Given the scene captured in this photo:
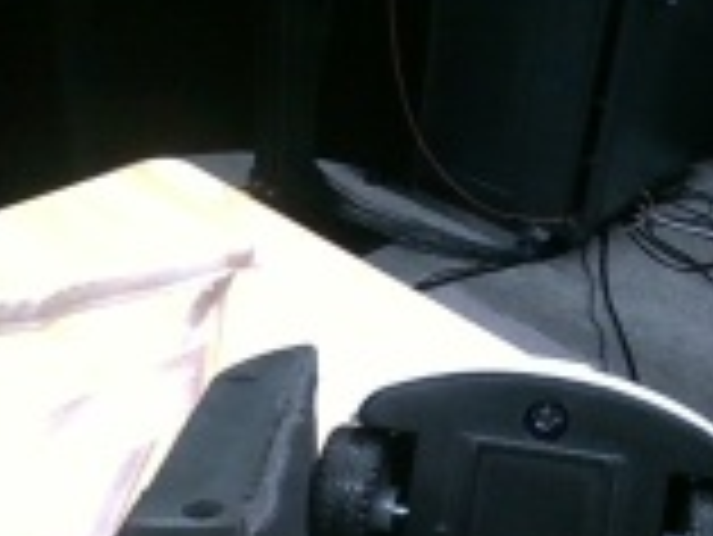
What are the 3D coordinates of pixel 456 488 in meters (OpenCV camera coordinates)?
(0.010, 0.021, 0.093)

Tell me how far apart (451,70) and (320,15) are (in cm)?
22.8

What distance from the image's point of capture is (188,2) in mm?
1663

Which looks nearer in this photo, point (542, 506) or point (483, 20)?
point (542, 506)

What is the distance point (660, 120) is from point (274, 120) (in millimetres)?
689

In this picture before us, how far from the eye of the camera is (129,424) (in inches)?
12.83

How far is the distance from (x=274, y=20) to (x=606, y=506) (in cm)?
155.9

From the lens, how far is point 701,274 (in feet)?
5.857

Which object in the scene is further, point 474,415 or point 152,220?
point 152,220

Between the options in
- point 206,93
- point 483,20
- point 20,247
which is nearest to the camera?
point 20,247

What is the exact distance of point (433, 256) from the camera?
5.868 ft

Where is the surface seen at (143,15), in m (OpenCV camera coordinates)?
(-0.329, -0.391, 1.618)

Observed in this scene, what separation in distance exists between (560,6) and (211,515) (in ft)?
5.010

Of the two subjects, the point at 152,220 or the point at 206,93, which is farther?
the point at 206,93

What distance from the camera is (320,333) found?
1.852 ft

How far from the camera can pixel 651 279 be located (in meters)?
1.768

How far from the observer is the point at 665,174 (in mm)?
1923

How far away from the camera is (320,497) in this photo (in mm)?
94

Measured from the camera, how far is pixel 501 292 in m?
1.709

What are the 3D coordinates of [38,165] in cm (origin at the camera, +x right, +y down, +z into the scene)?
(-49.1, -15.6, 160.6)

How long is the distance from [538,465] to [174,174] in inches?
25.26

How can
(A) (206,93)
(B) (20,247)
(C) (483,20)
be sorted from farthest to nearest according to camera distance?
1. (A) (206,93)
2. (C) (483,20)
3. (B) (20,247)
